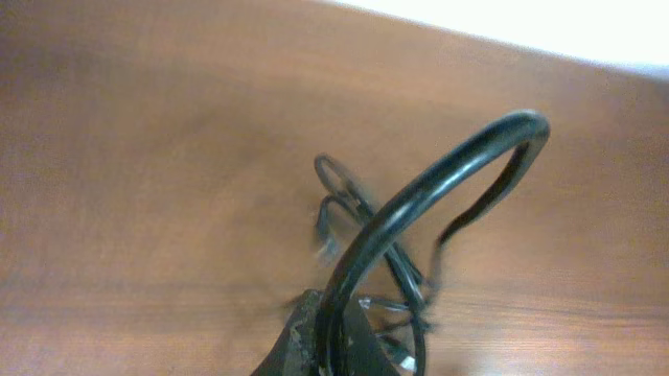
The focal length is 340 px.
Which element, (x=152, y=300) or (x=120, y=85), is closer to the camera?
(x=152, y=300)

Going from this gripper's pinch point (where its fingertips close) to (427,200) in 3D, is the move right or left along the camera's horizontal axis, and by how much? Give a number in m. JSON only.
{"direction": "right", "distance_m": 0.021}

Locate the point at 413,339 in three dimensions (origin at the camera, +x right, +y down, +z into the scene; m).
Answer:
(0.081, 0.156, 0.349)

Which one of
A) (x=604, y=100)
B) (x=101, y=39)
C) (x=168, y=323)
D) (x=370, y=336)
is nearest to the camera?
(x=370, y=336)

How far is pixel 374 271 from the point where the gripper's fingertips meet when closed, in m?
0.270

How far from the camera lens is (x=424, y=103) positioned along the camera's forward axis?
42.2 cm

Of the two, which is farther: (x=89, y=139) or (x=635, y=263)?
(x=635, y=263)

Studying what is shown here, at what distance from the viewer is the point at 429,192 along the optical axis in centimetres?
7.3

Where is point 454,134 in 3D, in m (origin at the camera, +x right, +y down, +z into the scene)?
(0.148, -0.068, 0.422)

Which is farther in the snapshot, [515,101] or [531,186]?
[515,101]

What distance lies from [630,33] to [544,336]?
0.485 meters

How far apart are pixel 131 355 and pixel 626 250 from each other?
23.07 inches

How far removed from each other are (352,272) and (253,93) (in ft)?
1.087

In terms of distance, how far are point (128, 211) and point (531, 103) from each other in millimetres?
507

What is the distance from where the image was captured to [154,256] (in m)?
0.310

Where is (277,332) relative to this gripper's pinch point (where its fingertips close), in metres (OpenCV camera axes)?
(-0.054, 0.103, 0.225)

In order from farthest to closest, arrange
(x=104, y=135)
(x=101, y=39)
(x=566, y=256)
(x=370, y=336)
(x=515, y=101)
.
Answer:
(x=515, y=101) → (x=566, y=256) → (x=101, y=39) → (x=104, y=135) → (x=370, y=336)

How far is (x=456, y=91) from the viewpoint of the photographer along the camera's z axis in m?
0.438

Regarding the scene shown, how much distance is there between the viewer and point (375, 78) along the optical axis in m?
0.413

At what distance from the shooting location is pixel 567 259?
16.48 inches

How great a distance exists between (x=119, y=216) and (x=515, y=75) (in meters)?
0.513

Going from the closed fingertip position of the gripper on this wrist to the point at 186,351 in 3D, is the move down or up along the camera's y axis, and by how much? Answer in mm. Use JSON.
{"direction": "down", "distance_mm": 111}

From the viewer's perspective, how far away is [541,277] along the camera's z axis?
0.404 meters

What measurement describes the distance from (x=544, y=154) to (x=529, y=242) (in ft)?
0.412

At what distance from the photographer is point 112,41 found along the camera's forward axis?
0.347 metres

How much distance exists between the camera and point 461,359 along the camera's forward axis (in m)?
0.356

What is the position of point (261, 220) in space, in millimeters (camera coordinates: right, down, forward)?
(-74, 32, 341)
